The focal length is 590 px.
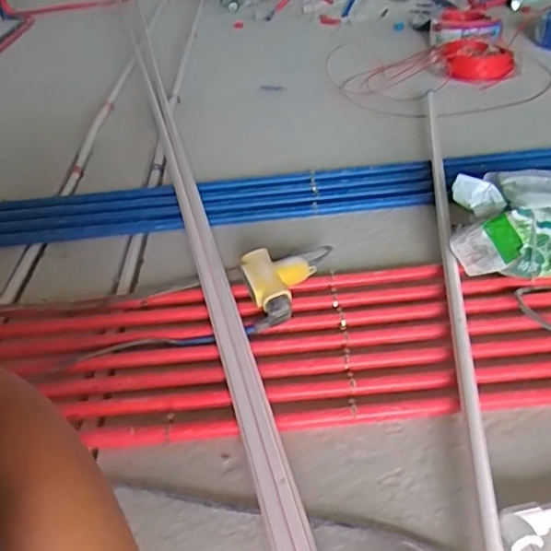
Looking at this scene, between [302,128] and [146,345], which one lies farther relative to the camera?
[302,128]

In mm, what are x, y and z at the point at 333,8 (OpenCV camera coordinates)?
(212, -980, 2151)

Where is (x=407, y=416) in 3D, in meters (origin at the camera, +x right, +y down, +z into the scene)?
(0.154, 0.164, 0.681)

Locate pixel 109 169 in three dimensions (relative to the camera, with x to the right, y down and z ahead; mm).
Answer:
(-492, -312, 1731)

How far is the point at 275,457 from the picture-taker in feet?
1.99

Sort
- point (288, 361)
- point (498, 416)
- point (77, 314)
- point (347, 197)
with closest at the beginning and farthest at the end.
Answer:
point (498, 416), point (288, 361), point (77, 314), point (347, 197)

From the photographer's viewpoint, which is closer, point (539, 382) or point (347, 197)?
point (539, 382)

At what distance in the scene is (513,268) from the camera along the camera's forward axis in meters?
0.82

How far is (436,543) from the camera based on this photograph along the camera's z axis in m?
0.56

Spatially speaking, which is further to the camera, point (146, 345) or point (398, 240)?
point (398, 240)

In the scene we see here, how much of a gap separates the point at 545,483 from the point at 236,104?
4.024ft

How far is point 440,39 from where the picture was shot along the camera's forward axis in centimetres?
173.1

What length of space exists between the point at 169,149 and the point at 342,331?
2.320 ft

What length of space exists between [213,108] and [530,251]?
0.99 metres

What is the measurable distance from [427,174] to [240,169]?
595 mm

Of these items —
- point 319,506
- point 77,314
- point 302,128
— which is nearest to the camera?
point 319,506

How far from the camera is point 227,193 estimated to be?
3.641ft

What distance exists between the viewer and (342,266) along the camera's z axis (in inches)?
36.54

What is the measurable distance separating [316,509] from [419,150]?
992mm

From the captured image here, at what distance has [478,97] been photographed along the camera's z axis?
1.46 metres

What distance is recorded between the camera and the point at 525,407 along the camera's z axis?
679mm

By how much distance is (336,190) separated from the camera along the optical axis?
110.6 centimetres

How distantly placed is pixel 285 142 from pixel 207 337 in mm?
913
